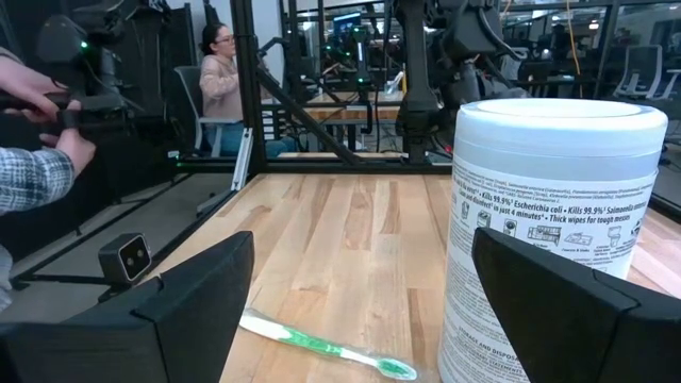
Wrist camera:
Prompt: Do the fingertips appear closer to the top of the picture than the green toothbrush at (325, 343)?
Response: yes

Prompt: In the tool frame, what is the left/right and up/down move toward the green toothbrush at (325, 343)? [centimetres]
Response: left: 2.3 centimetres / down: 18.5 centimetres

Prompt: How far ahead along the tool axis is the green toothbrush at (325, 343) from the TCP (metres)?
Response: 0.149 metres

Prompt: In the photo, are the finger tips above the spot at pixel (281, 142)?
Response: no

